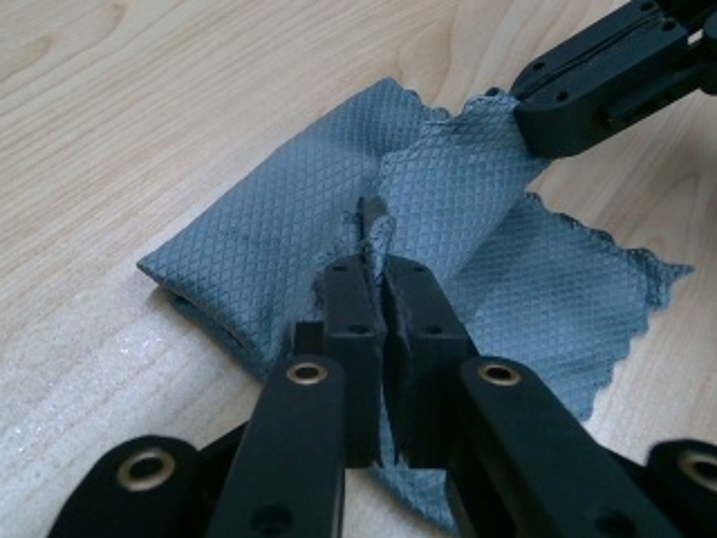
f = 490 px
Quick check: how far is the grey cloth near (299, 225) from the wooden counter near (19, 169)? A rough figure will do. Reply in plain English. Straight-line distance, the grey cloth near (299, 225) to the wooden counter near (19, 169): 9 centimetres.
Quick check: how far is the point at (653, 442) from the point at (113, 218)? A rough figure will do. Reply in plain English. Straight-line distance, the point at (653, 442) to the point at (113, 218): 18 centimetres.
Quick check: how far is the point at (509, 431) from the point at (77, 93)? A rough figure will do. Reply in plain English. Straight-line distance, the point at (509, 431) to the point at (77, 93): 18 centimetres.
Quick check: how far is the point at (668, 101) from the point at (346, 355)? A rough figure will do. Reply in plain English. Straight-line distance, the point at (668, 101) to the point at (346, 355): 11 centimetres.
